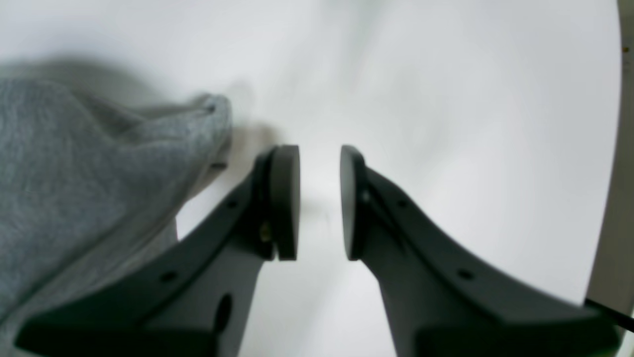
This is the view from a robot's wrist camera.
[INFO] the spot at pixel x=306, y=160 depth: 7 in.
[INFO] the spot at pixel x=68, y=194 camera depth: 6 in.
[INFO] the spot at pixel x=420, y=142 or the spot at pixel x=551, y=338 in front: The spot at pixel x=551, y=338.
[INFO] estimated depth of the spot at pixel x=106, y=51: 6 in.
[INFO] nearest pick (the spot at pixel x=86, y=25, the spot at pixel x=431, y=90): The spot at pixel x=86, y=25.
[INFO] straight-line distance the spot at pixel x=86, y=25 to the spot at pixel x=306, y=160: 6 in.
